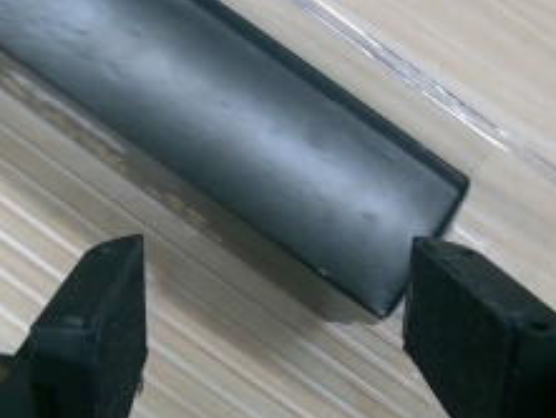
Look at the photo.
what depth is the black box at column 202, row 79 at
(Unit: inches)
5.8in

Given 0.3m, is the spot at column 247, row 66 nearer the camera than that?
yes

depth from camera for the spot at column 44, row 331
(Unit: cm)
6.6cm

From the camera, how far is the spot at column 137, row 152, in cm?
14.7cm

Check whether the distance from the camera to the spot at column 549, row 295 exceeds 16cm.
yes

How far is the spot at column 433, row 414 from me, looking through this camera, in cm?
20.2cm

